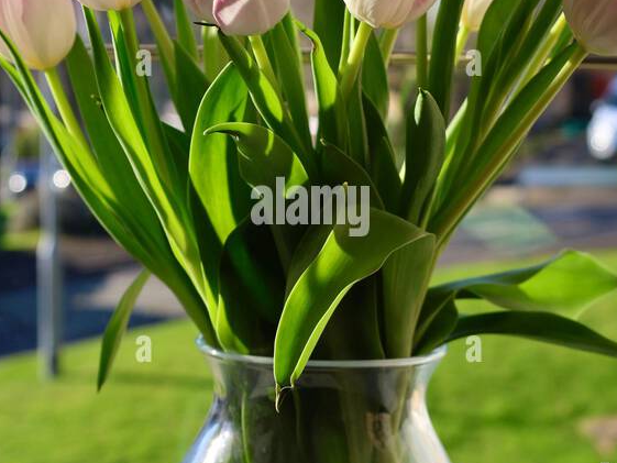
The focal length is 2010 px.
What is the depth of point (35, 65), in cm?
88.9
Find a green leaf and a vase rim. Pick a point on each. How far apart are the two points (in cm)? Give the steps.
Green leaf: pixel (109, 180), depth ~ 92.3 cm
Vase rim: pixel (320, 364), depth ~ 87.8 cm
Gap in the image plane ~ 12.7 cm
Depth gap = 92.3 - 87.8 = 4.5 cm
Straight-line distance = sqrt(gap in the image plane**2 + depth gap**2) = sqrt(12.7**2 + 4.5**2) = 13.5 cm
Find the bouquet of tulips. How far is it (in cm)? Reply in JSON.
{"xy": [322, 149], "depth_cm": 86.8}
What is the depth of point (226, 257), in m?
0.891
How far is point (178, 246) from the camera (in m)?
0.909
